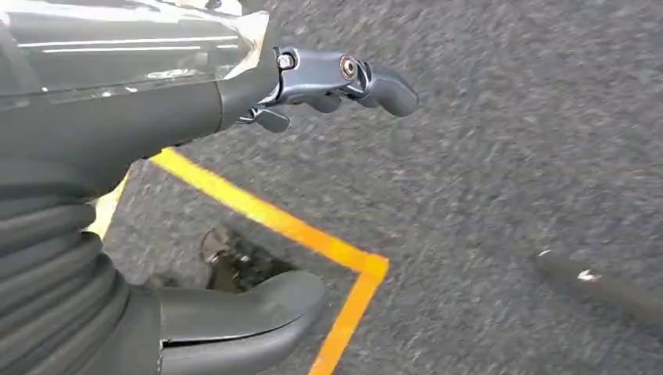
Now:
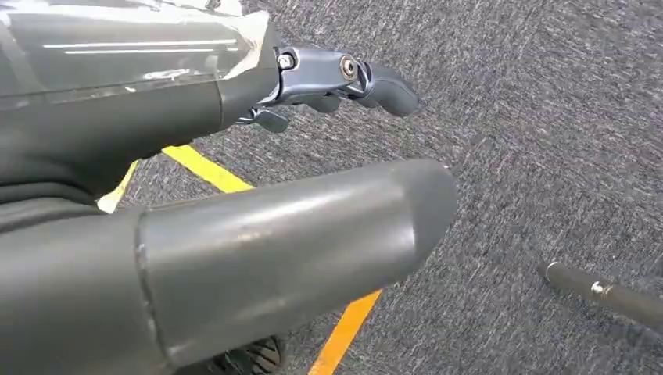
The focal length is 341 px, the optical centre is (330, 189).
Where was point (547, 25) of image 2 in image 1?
[531, 10]
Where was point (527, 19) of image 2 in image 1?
[511, 5]
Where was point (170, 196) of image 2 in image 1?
[164, 205]
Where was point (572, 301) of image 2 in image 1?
[567, 287]
